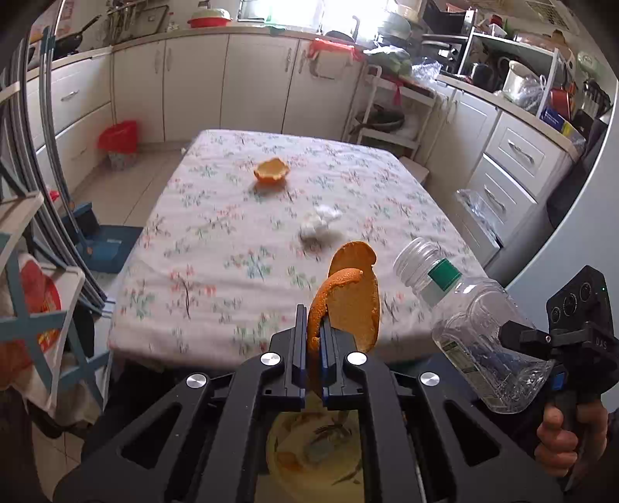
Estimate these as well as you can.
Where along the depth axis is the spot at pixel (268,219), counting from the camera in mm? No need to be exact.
302 millimeters
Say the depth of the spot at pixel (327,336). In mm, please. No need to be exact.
95 millimeters
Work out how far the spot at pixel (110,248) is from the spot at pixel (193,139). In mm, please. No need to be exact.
889 millimeters
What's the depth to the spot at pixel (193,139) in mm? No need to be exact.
1204 millimeters
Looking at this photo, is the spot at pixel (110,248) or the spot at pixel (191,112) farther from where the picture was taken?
the spot at pixel (191,112)
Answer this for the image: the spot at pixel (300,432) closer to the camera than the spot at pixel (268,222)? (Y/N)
N
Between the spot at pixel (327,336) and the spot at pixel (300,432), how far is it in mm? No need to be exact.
471 millimeters
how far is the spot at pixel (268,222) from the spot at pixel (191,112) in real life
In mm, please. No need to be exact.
1247 millimeters
